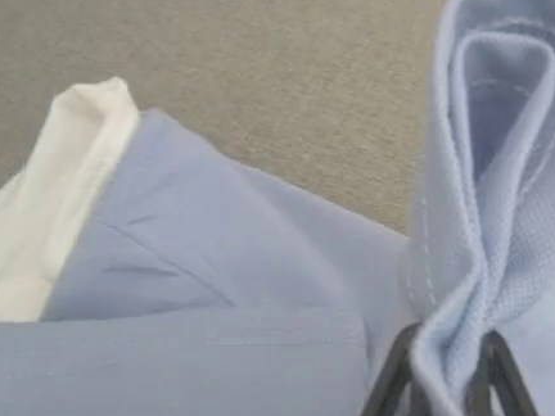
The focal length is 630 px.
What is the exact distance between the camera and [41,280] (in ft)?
0.853

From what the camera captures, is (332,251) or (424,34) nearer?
(332,251)

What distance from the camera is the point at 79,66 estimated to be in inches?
13.46

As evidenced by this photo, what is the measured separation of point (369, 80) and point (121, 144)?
120 millimetres

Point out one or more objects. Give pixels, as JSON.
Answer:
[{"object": "garment", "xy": [502, 159]}]

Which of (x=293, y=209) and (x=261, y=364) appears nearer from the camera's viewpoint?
(x=261, y=364)

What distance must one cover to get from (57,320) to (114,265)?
0.101 feet

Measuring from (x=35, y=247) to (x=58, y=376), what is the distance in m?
0.065

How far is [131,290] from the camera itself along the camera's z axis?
0.250 m

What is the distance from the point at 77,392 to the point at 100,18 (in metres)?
0.210

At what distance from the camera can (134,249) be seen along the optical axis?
0.254m

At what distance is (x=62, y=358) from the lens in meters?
0.223

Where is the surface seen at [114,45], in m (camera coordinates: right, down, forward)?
(-0.076, -0.078, 0.346)

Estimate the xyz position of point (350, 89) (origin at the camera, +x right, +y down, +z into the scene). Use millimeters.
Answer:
(36, -57, 316)

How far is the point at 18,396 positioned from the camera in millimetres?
220

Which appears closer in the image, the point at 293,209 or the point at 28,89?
the point at 293,209

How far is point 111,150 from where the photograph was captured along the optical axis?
10.68 inches

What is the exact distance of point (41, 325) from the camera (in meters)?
0.230
